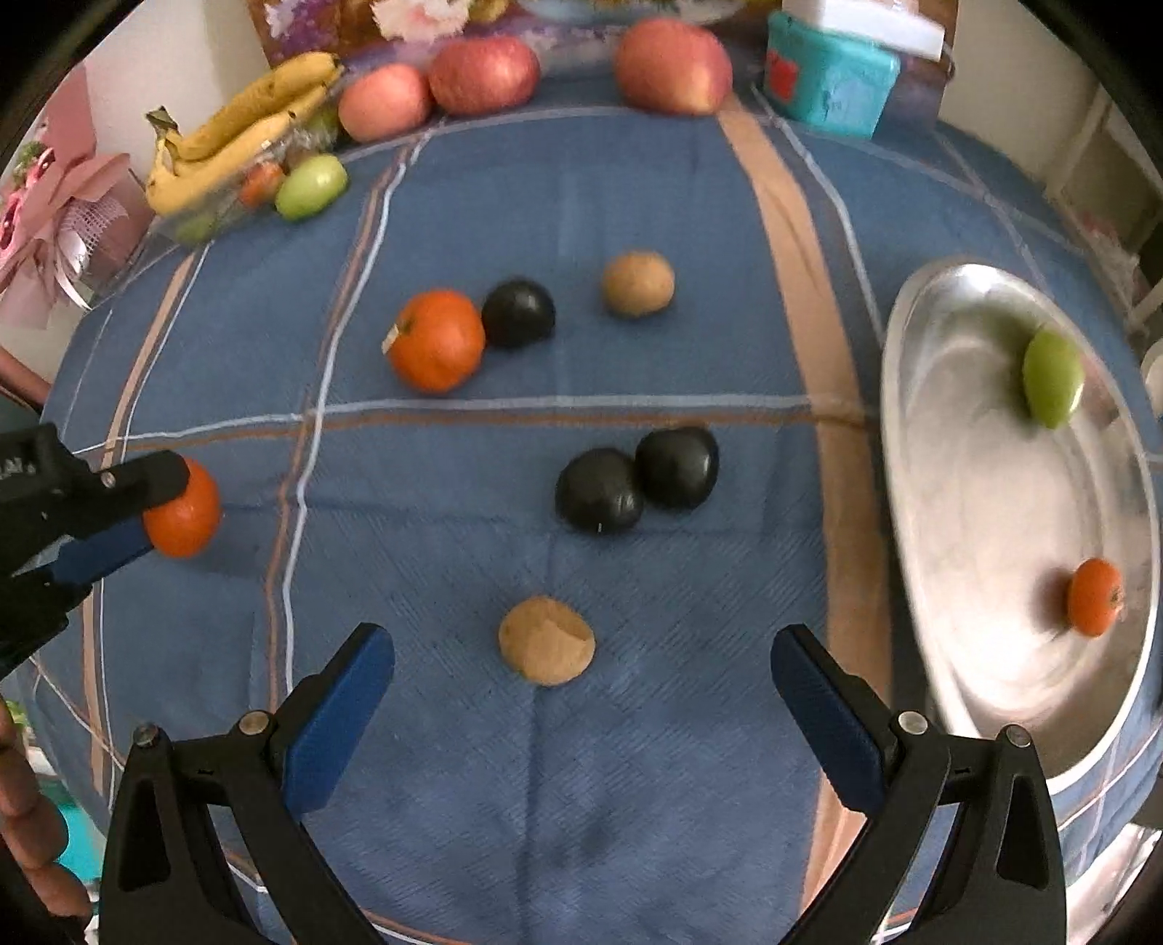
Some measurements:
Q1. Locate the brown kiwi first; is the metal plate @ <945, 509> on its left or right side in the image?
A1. right

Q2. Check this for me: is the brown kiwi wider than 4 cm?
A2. no

